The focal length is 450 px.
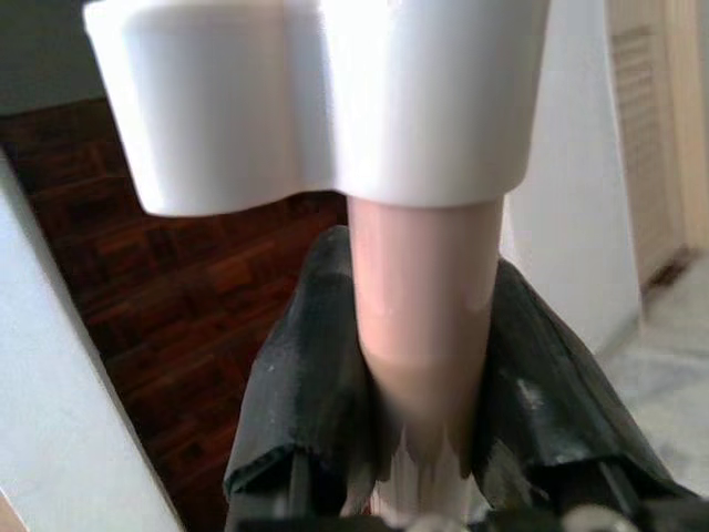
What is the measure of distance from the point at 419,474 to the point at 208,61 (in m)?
0.066

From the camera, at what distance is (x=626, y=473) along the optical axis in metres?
0.067

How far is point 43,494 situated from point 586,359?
0.746 m

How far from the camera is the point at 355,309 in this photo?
6.2 cm

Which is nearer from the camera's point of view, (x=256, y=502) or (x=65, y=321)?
(x=256, y=502)

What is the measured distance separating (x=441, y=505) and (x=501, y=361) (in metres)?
0.027

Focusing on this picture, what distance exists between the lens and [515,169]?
6.7 centimetres

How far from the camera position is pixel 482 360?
6.1cm

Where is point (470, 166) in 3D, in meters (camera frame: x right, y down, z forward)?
(0.017, -0.013, 0.064)

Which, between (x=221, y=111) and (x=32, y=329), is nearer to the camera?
(x=221, y=111)

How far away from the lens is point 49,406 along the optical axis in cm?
58.3

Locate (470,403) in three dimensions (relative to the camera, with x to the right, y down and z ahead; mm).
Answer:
(16, 20, 62)

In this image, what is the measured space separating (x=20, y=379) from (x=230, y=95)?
66.8cm

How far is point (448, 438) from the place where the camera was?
6.3cm

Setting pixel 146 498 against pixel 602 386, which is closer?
pixel 602 386

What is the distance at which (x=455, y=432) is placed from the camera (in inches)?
2.49

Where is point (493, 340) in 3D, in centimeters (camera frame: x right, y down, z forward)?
(2.0, 1.2, 6.3)

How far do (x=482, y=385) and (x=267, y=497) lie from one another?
34mm

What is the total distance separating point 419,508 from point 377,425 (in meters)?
0.019

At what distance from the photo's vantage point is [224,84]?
0.062 m

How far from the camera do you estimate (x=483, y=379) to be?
0.063 m
